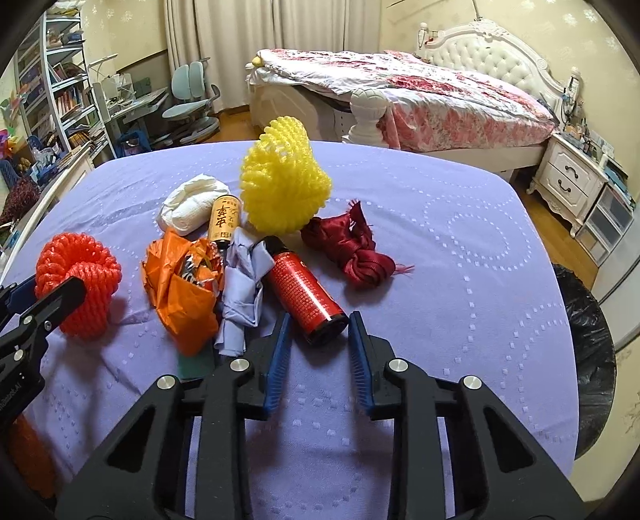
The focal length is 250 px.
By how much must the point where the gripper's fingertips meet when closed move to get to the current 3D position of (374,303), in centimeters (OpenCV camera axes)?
(2.9, -1.0, 0.9)

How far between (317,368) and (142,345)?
0.112 m

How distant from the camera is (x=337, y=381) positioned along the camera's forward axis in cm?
11.1

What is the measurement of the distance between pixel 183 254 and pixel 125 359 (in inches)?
3.40

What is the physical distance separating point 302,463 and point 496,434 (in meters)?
0.083

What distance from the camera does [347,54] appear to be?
1624mm

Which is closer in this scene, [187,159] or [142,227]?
[142,227]

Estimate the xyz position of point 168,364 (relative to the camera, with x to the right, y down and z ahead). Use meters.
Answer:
(-0.089, 0.061, 0.114)

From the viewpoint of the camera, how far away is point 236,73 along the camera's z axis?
2023mm

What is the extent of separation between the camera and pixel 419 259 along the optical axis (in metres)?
0.157

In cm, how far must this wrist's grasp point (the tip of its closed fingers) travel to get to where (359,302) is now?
2.6

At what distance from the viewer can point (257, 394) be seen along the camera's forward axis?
66 millimetres

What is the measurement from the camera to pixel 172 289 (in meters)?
0.099

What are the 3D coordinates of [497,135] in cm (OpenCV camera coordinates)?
(81.7, -56.6, 81.6)

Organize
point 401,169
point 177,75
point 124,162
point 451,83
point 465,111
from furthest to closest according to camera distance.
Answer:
1. point 177,75
2. point 451,83
3. point 465,111
4. point 124,162
5. point 401,169

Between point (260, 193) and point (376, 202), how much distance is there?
107 millimetres

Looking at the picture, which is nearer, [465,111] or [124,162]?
[124,162]

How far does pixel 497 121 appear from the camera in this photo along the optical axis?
2.433 ft

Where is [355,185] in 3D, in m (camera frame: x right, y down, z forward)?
(0.031, -0.066, 0.215)

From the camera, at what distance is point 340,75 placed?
0.601 meters

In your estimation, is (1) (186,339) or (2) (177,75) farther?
(2) (177,75)

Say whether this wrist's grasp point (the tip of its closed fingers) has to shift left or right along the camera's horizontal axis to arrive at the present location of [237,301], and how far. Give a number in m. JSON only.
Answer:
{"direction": "left", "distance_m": 0.041}

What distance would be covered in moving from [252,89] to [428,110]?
167.1 centimetres

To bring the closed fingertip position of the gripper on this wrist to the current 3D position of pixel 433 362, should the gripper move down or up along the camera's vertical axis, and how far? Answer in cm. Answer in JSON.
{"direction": "down", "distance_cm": 1.8}

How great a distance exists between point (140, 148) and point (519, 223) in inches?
87.38

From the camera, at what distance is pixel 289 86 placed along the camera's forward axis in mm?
912

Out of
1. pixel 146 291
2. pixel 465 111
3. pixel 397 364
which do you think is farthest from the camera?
pixel 465 111
